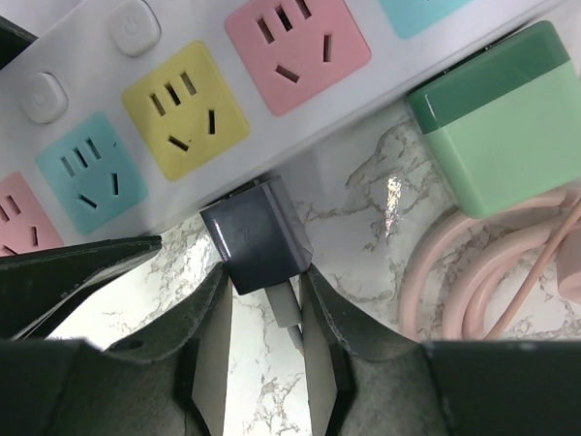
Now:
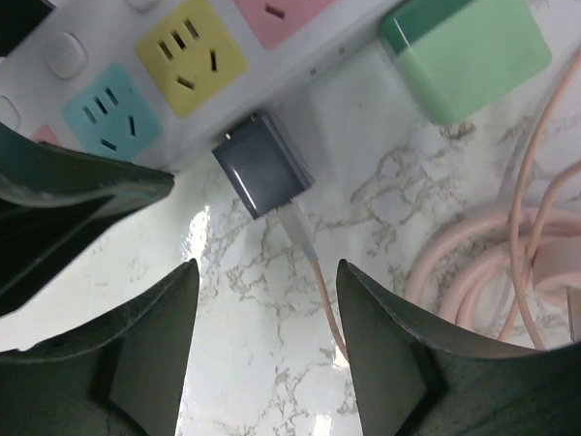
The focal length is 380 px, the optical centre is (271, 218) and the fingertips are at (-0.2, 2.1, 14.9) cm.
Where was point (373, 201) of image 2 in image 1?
[372, 185]
